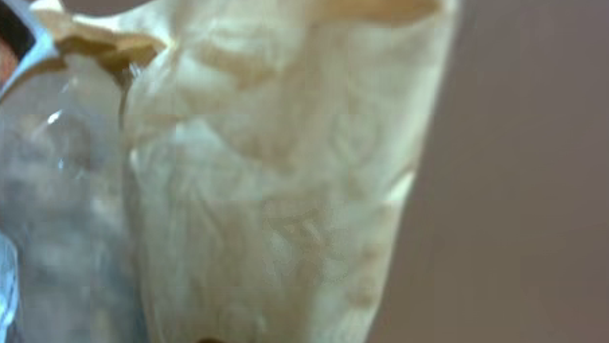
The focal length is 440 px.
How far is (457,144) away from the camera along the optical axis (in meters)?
0.30

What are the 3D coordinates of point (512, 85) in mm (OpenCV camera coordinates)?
(123, -51, 275)

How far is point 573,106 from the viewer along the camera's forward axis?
11.10 inches

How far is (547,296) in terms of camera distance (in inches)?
15.62

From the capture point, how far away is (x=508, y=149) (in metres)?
0.30

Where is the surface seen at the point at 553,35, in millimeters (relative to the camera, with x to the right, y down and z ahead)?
(135, -74, 255)

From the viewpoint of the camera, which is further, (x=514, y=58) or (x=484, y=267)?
(x=484, y=267)

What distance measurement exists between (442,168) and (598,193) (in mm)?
108

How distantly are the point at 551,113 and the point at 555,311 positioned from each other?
8.42 inches

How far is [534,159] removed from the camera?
30.8cm

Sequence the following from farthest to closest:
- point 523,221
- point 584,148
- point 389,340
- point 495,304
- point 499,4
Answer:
point 389,340, point 495,304, point 523,221, point 584,148, point 499,4

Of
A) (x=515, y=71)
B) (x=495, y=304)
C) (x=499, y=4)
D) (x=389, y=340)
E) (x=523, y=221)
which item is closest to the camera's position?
(x=499, y=4)

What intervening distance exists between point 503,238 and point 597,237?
65 mm

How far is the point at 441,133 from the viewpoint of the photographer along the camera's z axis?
0.30 meters

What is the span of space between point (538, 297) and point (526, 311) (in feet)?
0.07

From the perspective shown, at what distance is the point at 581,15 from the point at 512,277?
0.22 m

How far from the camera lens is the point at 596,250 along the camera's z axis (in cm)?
35.8

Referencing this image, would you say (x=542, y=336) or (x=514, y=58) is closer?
(x=514, y=58)

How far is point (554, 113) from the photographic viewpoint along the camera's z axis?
11.22 inches

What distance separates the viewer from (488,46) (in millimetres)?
261

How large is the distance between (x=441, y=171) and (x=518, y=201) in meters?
0.06

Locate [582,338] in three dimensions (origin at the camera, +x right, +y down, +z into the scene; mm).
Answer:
(258, 156, 430)

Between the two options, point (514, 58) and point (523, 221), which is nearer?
point (514, 58)
